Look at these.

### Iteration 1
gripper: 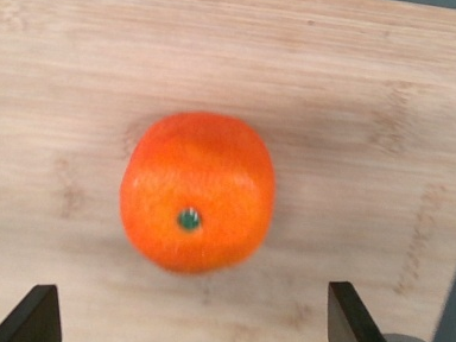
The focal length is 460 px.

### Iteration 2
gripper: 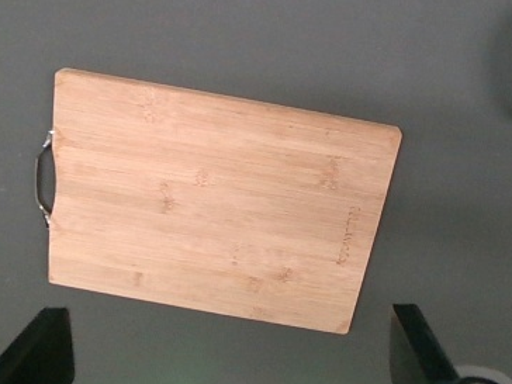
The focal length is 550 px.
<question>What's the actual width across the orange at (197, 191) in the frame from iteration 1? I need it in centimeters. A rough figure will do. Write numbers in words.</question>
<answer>Six centimetres</answer>
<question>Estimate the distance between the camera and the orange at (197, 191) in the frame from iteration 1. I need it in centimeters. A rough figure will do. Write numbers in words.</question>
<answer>Eighteen centimetres</answer>
